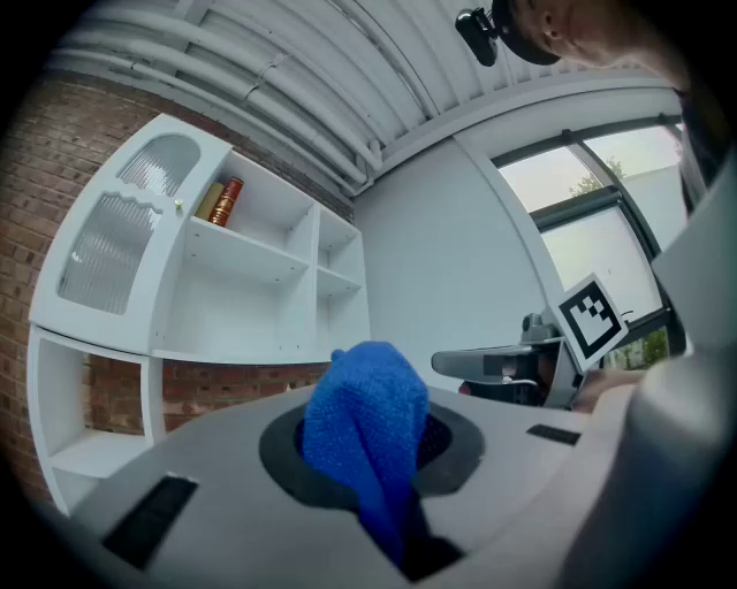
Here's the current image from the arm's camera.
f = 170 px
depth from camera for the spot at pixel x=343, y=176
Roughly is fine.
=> 127 centimeters
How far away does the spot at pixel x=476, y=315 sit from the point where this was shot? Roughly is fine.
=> 75 centimeters
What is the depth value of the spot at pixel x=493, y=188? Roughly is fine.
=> 78 centimeters
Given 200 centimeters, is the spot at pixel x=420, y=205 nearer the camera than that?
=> yes
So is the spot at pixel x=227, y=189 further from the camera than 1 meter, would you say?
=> no
